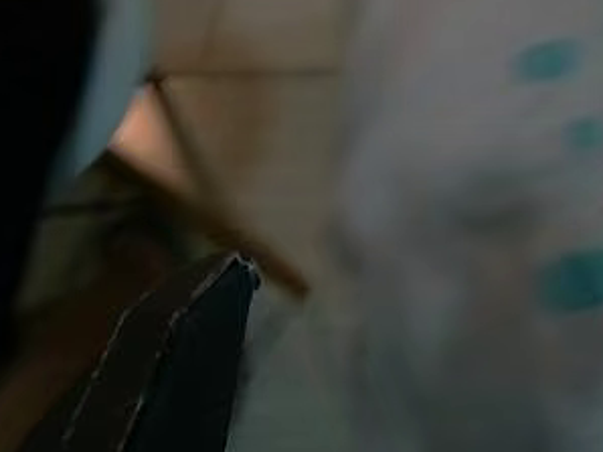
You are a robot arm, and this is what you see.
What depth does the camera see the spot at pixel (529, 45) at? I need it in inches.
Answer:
13.4in
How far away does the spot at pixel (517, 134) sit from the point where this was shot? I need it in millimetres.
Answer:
336mm
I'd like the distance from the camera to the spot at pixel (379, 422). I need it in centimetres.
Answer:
37.4cm
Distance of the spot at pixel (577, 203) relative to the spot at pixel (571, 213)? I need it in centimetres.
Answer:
0.5cm
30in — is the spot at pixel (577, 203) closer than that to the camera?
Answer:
yes
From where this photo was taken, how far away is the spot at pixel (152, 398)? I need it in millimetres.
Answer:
80mm
